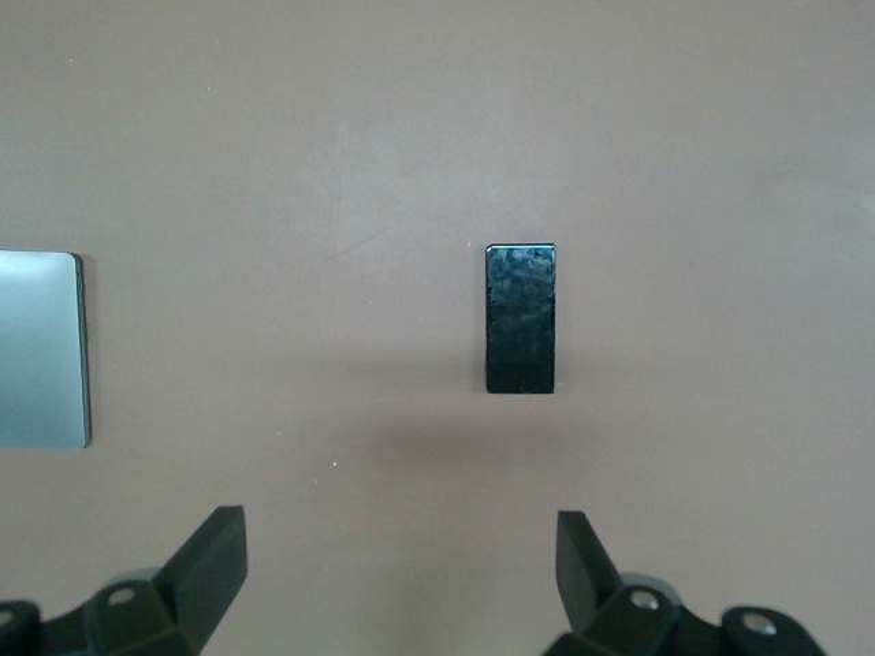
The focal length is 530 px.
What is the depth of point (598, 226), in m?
0.545
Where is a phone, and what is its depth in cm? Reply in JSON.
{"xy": [521, 269], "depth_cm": 54.4}
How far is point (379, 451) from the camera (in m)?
0.575
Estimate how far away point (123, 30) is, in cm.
52.1
